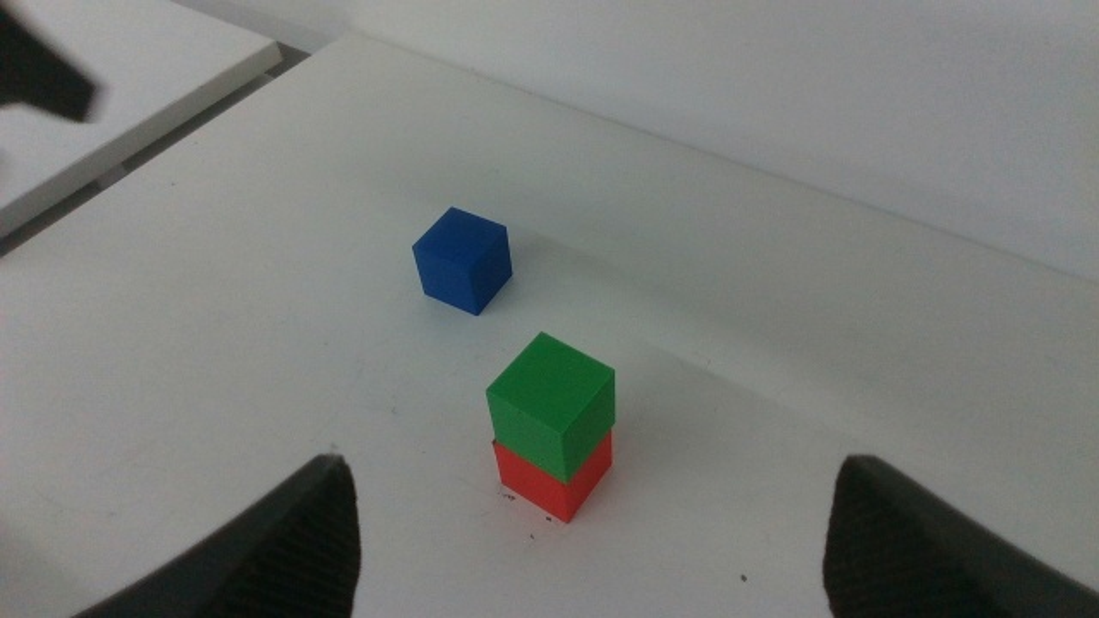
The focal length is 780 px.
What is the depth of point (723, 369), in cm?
53.3
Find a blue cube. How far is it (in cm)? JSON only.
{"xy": [462, 260], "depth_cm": 53.8}
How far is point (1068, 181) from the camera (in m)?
0.52
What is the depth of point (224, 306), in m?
0.59
